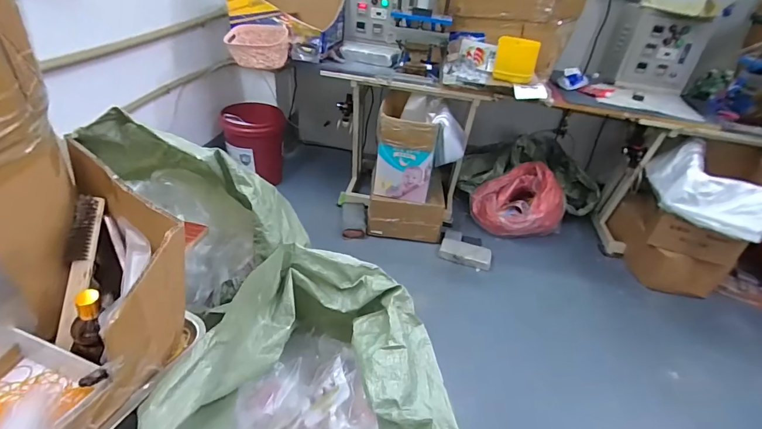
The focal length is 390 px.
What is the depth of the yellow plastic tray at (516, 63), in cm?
143.9
